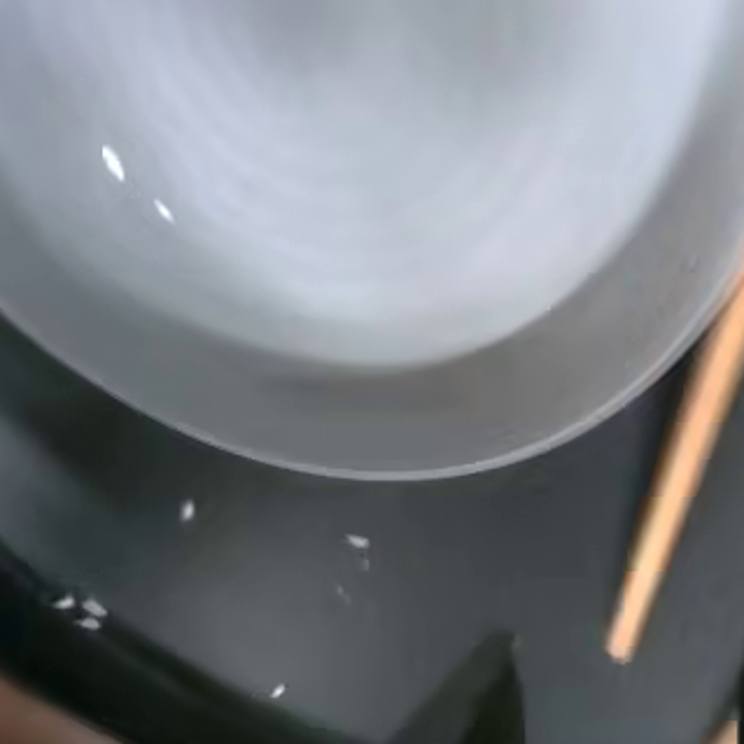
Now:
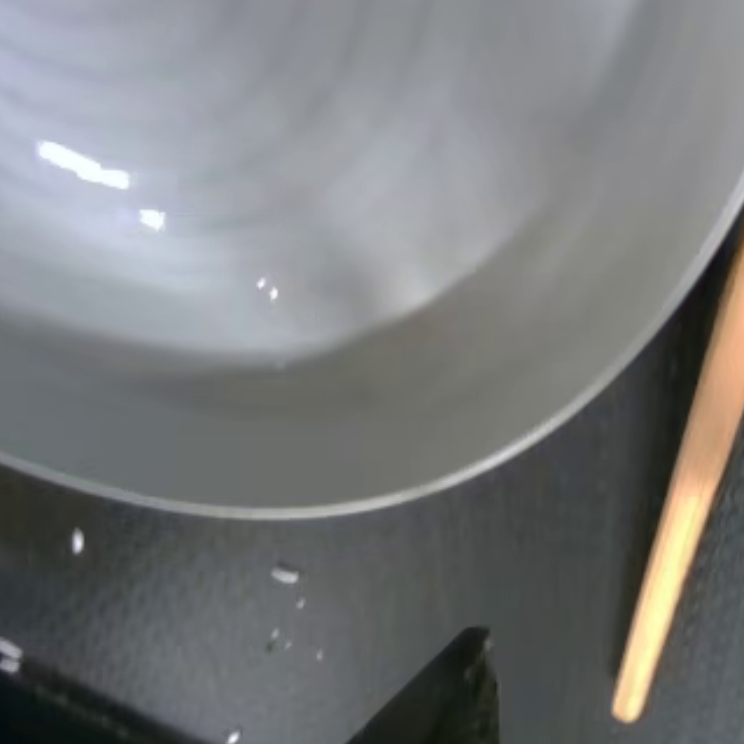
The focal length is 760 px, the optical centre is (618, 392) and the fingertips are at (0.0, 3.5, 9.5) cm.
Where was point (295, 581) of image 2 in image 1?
[364, 546]
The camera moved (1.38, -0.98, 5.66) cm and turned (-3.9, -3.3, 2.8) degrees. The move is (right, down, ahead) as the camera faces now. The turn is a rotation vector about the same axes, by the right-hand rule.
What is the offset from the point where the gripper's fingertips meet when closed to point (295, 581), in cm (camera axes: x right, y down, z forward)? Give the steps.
In image 1: (364, 546)
Lens distortion: small
Corrected for the turn = (364, 546) rotated by (3.9, 3.3, -2.8) degrees = (421, 501)
Shift in x = 421 - 295 = 126 px
Pixels from centre = 421 - 618 = -197 px
Depth = (focal length * move right - pixels from centre * move ahead) / shift = (760 * 1.38 - (-197) * 5.66) / 126 = (1048.8 - (-1115.02)) / 126 = 2163.82 / 126 = 17.2 cm
Right of the camera = (x - centre x) * depth / focal length = (295 - 618) * 17.2 / 760 = -7.3 cm
Down from the camera = (y - centre y) * depth / focal length = (581 - 392) * 17.2 / 760 = 4.3 cm
Offset = (right, down, depth) - fingertips = (-7.3, 4.3, 17.2) - (0.0, 3.5, 9.5) = (-7.3, 0.8, 7.7) cm
Between the fingers? no
